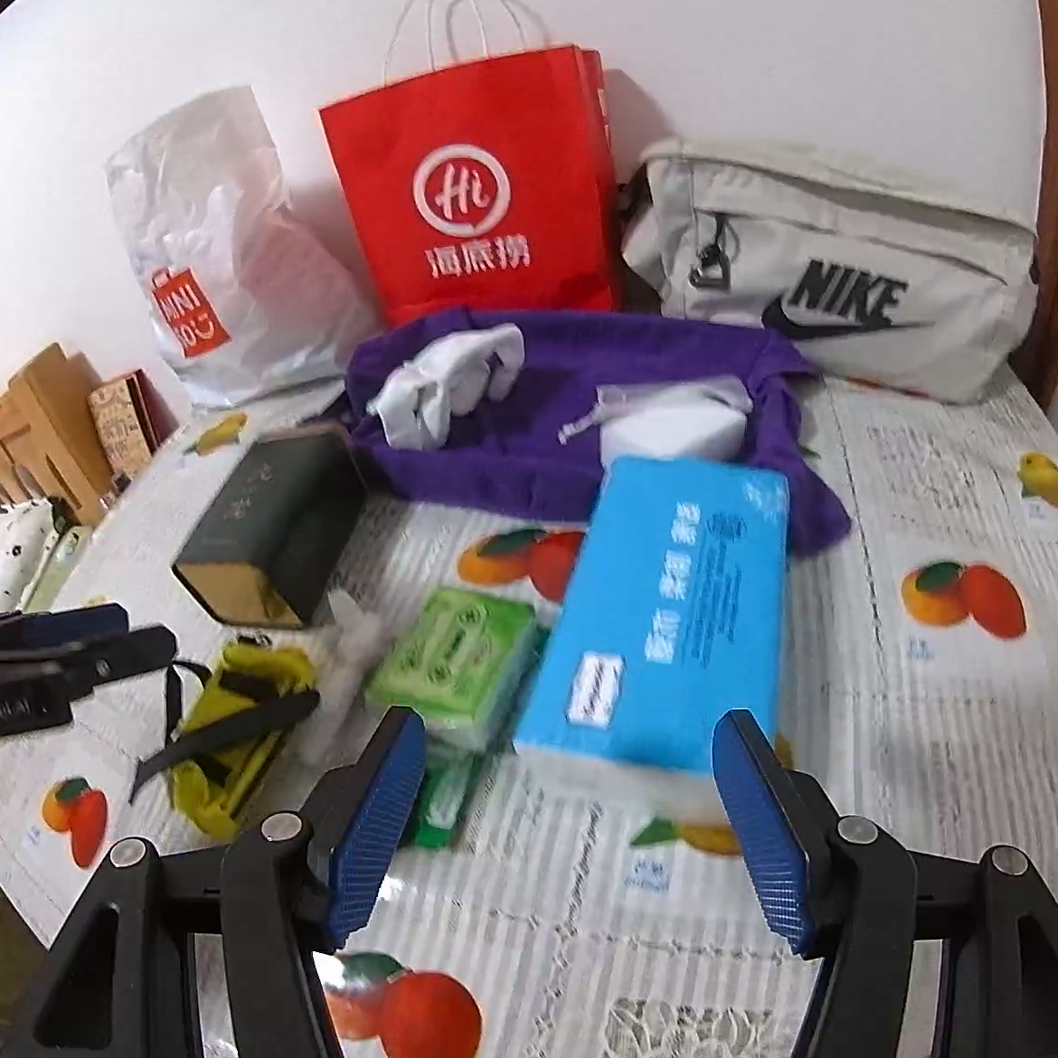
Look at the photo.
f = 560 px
Going by the photo, to move the blue tissue pack to where the purple towel at x=500, y=459 is, would you go right or left? left
i need to know: does the purple towel at x=500, y=459 go farther from the camera or closer to the camera when it's moved to the blue tissue pack? closer
Would the gripper, opening to 8 inches, be too small for the blue tissue pack? Answer yes or no. no
Starting at the purple towel at x=500, y=459 in the picture, would you move down or up to reach the blue tissue pack? down
